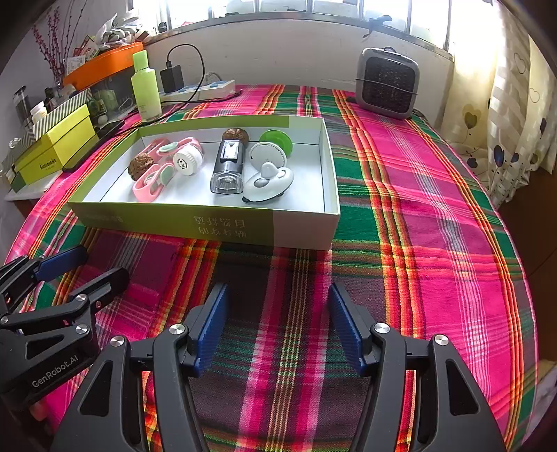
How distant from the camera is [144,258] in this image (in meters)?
0.14

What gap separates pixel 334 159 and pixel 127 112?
0.60m

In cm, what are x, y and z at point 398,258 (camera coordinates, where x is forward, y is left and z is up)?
(13.7, -8.8, -1.8)

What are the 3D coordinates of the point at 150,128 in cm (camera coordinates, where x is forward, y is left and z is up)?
(22.3, 16.7, 13.9)

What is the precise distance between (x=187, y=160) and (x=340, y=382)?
0.689 ft

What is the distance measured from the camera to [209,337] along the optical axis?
0.08 m

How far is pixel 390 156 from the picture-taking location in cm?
22.4

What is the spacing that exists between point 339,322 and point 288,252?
0.198 feet

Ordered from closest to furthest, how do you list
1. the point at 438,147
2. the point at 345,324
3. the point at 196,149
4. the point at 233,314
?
the point at 345,324 → the point at 233,314 → the point at 196,149 → the point at 438,147

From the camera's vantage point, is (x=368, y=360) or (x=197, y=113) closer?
(x=368, y=360)

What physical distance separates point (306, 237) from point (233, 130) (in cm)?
14.8

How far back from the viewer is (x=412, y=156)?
0.23m

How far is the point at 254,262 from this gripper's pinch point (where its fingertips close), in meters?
0.03

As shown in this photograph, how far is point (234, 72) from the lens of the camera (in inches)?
19.14

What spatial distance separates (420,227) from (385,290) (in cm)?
7.6

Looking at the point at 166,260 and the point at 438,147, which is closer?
the point at 166,260

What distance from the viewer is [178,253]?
14.3 centimetres

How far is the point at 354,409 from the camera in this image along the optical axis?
8.0 centimetres

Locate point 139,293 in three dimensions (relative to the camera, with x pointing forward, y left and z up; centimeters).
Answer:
(12.2, 9.5, -4.2)

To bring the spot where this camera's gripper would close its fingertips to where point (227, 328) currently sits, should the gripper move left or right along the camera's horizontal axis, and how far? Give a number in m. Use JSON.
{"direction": "left", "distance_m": 0.029}

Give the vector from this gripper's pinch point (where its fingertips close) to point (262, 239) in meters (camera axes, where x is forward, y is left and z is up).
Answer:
(0.009, 0.010, 0.032)

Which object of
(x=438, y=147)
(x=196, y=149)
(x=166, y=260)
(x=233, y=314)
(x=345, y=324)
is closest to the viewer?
(x=345, y=324)

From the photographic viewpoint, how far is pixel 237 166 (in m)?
0.17

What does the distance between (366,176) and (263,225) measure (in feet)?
0.43

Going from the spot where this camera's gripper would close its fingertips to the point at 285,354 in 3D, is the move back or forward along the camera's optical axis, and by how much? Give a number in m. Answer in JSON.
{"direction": "back", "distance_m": 0.026}

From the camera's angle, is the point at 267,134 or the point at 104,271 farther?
the point at 267,134

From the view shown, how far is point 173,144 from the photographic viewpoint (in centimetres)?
20.0
